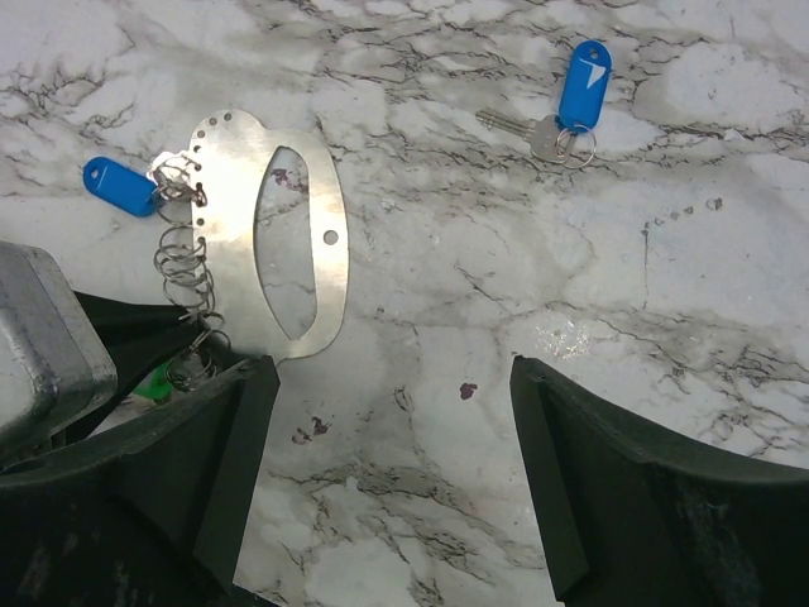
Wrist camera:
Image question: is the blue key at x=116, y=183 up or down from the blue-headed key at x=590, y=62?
down
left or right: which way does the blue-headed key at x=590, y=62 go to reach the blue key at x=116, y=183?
left
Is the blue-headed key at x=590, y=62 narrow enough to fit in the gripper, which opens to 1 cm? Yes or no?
no
